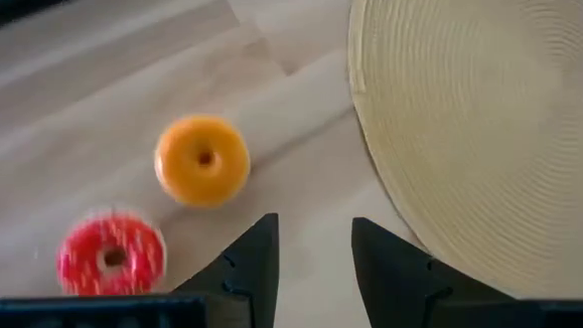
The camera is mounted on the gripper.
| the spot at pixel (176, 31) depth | 19 centimeters |
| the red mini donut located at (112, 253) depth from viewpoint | 15 centimeters |
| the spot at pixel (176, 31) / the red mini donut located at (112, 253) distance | 13 centimeters |
